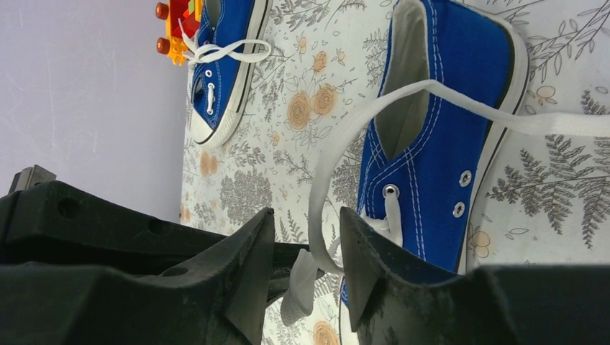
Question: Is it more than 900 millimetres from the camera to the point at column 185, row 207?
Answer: no

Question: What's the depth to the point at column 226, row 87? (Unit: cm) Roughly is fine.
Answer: about 41 centimetres

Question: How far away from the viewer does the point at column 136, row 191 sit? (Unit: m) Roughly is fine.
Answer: about 0.70 metres

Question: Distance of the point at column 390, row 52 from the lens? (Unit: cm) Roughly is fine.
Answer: about 16 centimetres

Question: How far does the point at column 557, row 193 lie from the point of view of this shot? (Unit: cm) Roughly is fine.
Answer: about 16 centimetres

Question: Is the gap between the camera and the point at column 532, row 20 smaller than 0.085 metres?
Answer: no

